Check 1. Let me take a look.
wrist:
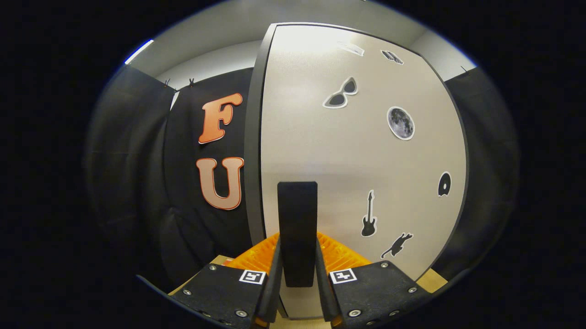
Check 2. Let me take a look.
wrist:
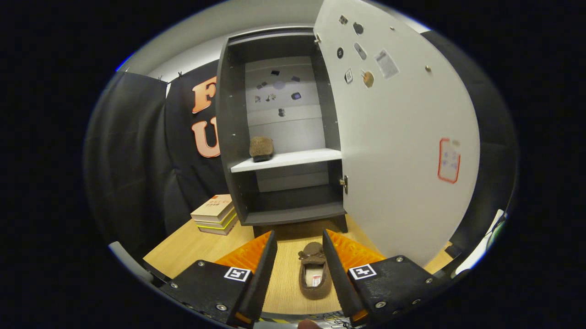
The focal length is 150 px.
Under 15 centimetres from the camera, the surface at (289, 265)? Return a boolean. false
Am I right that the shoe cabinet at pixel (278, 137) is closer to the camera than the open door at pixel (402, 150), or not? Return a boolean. false
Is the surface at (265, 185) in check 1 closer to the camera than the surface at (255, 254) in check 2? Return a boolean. false
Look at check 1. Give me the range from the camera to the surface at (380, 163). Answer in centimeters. 14.8 centimetres
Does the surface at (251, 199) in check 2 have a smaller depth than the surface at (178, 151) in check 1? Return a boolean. true
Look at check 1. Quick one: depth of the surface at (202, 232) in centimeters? 72.9 centimetres
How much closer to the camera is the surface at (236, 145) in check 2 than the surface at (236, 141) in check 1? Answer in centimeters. 22.6 centimetres
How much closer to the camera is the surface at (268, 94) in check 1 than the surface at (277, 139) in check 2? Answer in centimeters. 51.2 centimetres
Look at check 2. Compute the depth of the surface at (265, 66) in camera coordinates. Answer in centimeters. 58.3 centimetres
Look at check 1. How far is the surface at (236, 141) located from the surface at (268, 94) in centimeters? 61.5 centimetres
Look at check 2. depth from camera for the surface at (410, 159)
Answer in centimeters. 15.4 centimetres
